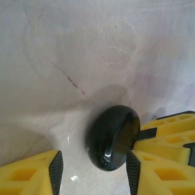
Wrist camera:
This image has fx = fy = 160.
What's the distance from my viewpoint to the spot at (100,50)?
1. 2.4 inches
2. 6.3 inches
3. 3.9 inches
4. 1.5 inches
3
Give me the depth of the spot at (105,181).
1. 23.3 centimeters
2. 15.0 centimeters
2
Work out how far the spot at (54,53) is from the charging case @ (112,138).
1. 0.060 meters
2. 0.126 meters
1
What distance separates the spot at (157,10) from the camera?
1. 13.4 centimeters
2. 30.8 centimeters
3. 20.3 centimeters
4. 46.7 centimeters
1
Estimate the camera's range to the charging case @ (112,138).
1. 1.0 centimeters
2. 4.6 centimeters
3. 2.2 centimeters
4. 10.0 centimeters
4
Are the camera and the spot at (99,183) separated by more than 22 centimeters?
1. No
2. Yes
1
